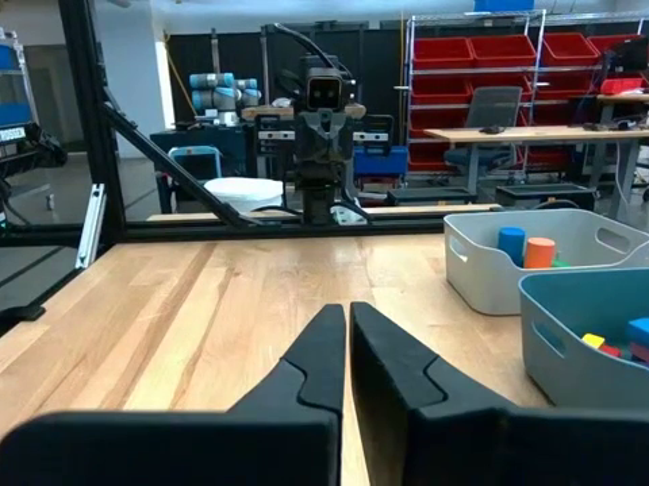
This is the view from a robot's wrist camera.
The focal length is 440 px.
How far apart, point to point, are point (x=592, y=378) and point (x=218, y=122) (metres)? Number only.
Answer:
2.65
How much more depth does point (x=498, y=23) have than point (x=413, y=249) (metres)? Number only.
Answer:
3.42
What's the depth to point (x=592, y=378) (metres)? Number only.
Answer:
0.29
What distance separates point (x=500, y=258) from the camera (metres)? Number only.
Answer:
0.46
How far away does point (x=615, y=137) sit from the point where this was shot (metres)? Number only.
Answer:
3.08
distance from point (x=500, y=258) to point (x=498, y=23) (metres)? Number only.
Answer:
4.43
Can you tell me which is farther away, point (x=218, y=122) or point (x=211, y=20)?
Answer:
point (x=211, y=20)
